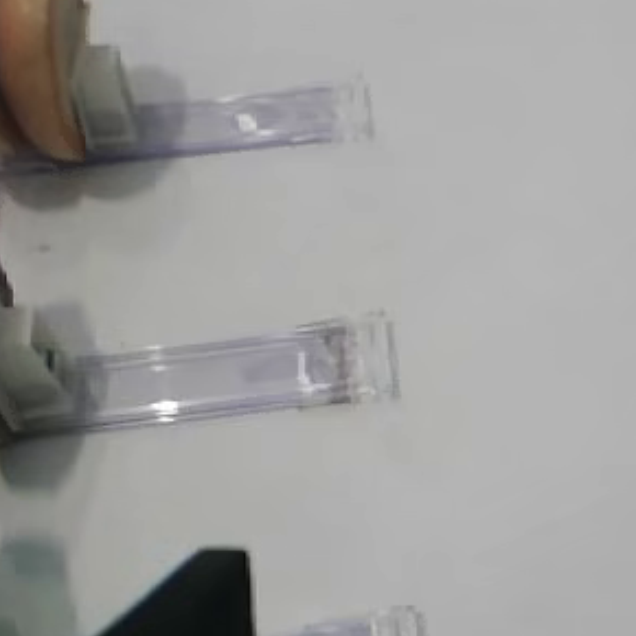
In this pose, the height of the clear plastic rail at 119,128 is 1.0 inches.
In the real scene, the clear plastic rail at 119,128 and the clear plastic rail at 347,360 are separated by 6.4 inches, point to point.
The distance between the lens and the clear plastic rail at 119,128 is 18.7 inches.
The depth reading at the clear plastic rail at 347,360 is 16.3 inches.
